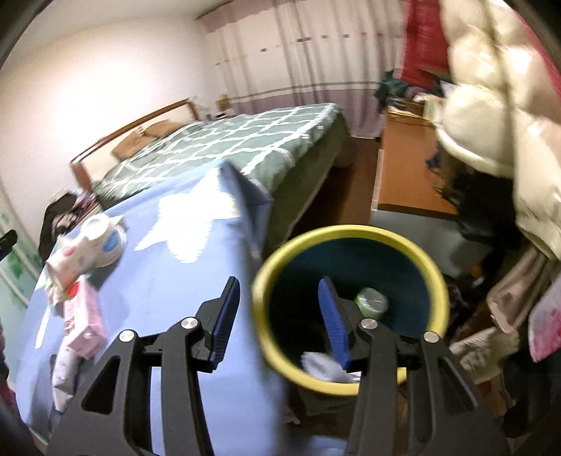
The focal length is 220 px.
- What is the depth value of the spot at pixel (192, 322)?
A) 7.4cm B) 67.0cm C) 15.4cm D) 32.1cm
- A
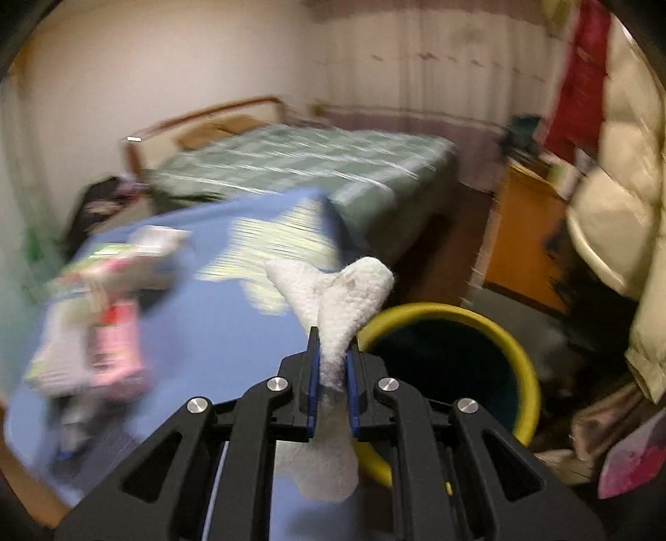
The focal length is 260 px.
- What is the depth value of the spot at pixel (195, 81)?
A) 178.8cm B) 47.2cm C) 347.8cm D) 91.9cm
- A
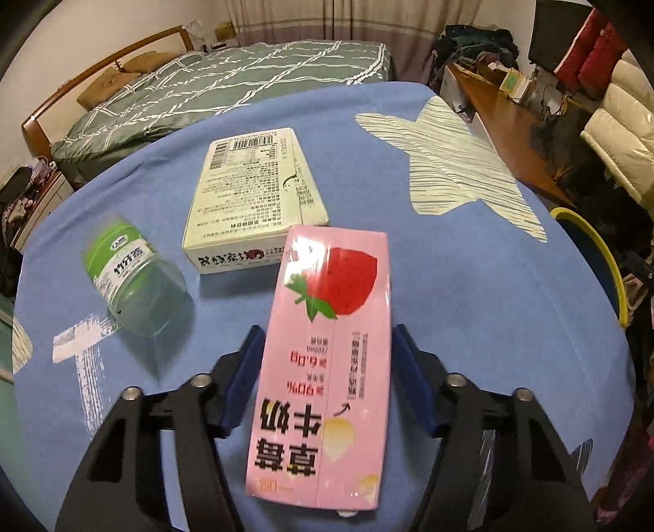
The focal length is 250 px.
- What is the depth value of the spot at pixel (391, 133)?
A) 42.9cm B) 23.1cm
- B
